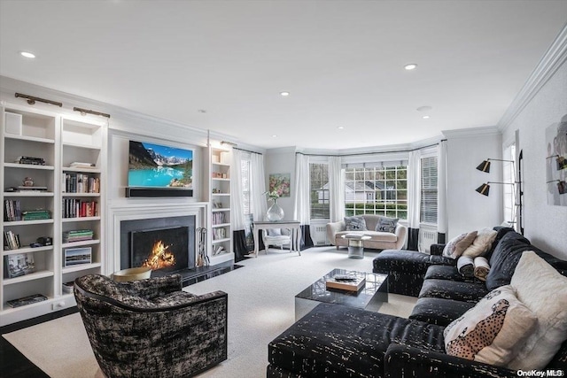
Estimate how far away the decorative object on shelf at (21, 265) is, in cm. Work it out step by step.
Edge pixels: (3, 266), (34, 266)
Real size ≈ 32.8 cm
Apparent size = 34 − 3 = 31 px
Focal length ≈ 300 px
Distance from the camera = focal length × real size ÷ apparent size = 300 × 32.8 ÷ 31 = 317.4 cm
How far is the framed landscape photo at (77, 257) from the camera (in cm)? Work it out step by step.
Edge pixels: (63, 257), (92, 255)
Real size ≈ 35.6 cm
Apparent size = √((92 − 63)² + (257 − 255)²) = 29 px
Distance from the camera = focal length × real size ÷ apparent size = 300 × 35.6 ÷ 29 = 368.3 cm
